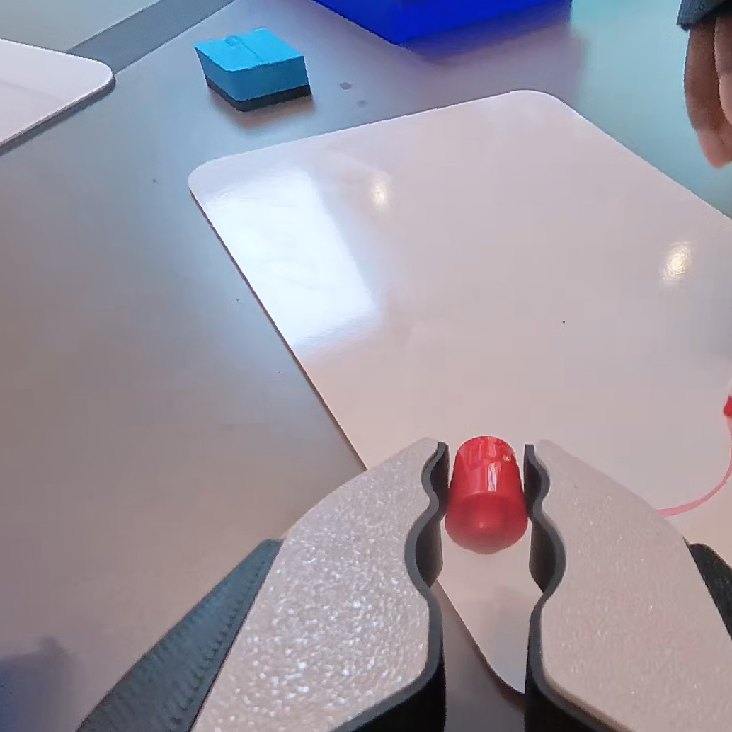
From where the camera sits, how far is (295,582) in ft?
0.281

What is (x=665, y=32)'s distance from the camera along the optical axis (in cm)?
46.8

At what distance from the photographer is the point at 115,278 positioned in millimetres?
289

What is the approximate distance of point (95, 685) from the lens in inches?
6.19

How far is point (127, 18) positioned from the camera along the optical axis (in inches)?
20.18

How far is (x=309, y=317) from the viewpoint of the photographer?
0.845 ft

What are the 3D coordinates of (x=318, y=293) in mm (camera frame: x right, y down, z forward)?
(-17, -28, 269)

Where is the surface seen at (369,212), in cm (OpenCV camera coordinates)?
(0.6, -7.2, 31.1)

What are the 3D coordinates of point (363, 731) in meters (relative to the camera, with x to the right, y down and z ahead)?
(-0.001, 0.042, 0.060)

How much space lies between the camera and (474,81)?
417 millimetres

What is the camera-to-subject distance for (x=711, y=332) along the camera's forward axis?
0.227 meters

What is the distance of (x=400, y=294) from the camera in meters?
0.264
